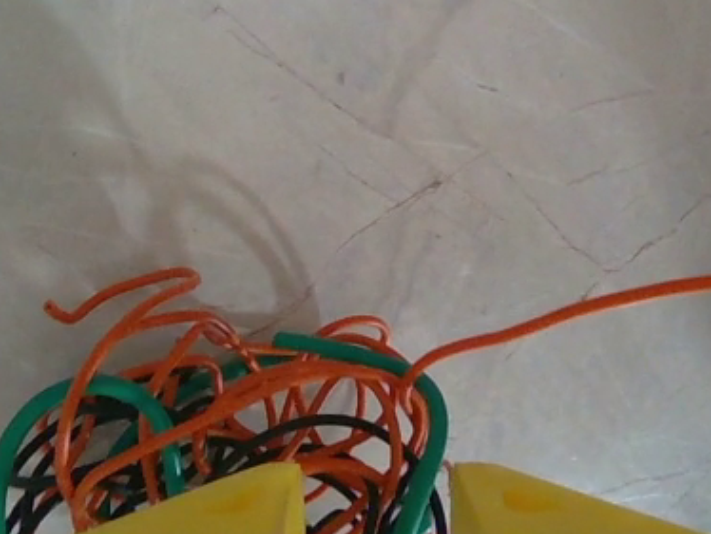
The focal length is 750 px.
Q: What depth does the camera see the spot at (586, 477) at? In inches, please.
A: 8.0 in.
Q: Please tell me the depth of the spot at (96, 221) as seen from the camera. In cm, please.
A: It's about 13.3 cm away.
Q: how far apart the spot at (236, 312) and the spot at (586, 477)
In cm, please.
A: About 11.3 cm, straight-line.
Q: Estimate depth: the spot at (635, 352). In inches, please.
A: It's about 7.8 in away.
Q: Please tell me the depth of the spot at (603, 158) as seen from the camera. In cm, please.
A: I'd estimate 17.6 cm.
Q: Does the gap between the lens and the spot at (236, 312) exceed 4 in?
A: yes
